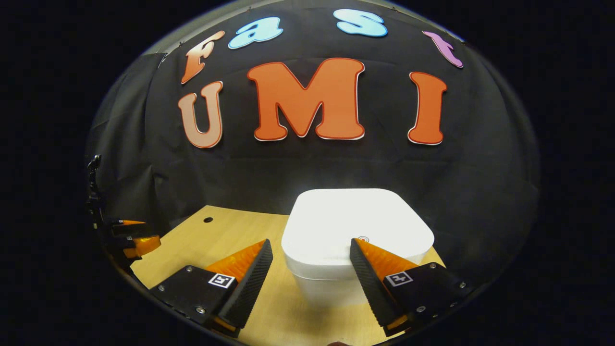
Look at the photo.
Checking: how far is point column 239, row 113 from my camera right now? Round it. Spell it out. Forty-two centimetres
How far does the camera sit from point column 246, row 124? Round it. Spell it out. Forty-four centimetres
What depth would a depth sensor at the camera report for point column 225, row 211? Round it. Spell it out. Seventy-one centimetres
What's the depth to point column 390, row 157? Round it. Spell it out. Forty-four centimetres
